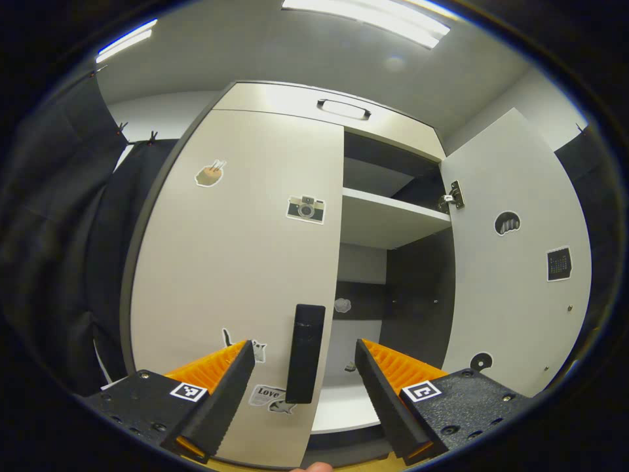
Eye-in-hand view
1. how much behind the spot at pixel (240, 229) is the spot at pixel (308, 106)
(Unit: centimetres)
about 11.3 centimetres
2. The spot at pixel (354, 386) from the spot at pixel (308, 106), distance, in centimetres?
about 78.5 centimetres
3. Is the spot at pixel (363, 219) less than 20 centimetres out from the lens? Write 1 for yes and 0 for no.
0
